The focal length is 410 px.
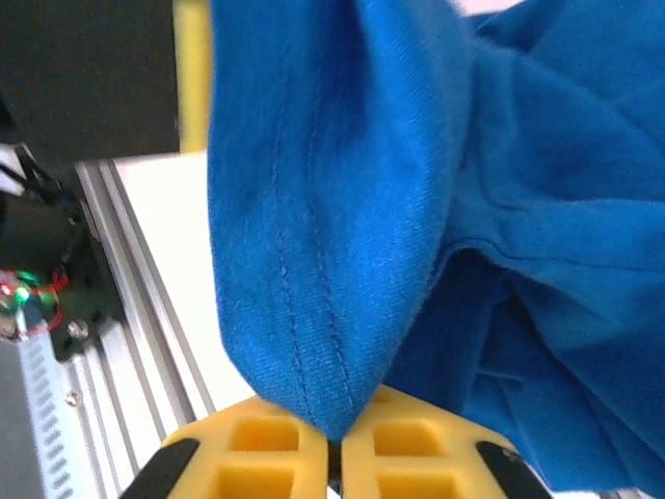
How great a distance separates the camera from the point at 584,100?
14.2 centimetres

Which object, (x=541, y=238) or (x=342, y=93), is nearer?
(x=342, y=93)

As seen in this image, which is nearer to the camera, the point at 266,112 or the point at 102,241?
the point at 266,112

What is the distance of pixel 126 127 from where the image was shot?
8.0cm

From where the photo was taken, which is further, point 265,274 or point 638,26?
point 638,26

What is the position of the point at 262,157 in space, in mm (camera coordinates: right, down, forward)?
(-12, -16, 72)

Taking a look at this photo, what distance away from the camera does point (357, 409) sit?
66mm

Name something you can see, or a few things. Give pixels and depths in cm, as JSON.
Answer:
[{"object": "t-shirt", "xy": [313, 313], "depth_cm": 6.9}]

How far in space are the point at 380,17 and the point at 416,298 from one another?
0.149 feet

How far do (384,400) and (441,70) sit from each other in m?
0.061

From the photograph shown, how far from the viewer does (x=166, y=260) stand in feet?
0.978

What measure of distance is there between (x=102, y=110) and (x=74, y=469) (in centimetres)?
31.1

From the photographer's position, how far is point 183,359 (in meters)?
0.267

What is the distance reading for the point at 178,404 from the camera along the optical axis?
0.260 m

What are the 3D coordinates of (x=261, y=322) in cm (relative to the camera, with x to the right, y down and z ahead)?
(-1.2, 1.2, 7.0)

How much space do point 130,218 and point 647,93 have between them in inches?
13.12

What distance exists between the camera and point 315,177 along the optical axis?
75 mm

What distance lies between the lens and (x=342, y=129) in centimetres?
7.5
